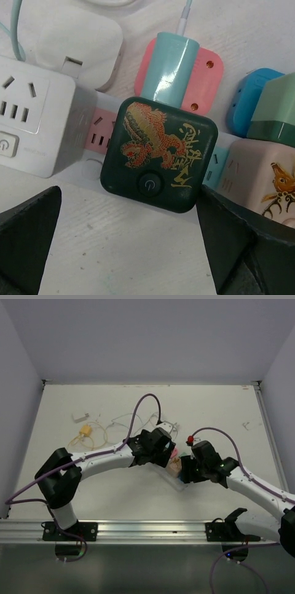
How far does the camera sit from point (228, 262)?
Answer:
about 3.8 inches
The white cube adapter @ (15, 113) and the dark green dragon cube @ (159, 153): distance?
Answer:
about 3.2 inches
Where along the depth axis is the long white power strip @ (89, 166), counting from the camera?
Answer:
about 8.7 inches
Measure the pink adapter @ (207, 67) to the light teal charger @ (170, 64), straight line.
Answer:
about 2.4 inches
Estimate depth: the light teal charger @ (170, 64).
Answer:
about 5.7 inches
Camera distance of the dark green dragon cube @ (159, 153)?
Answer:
about 5.1 inches
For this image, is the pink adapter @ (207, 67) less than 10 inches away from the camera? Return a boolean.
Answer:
true
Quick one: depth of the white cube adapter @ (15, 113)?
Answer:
about 5.0 inches
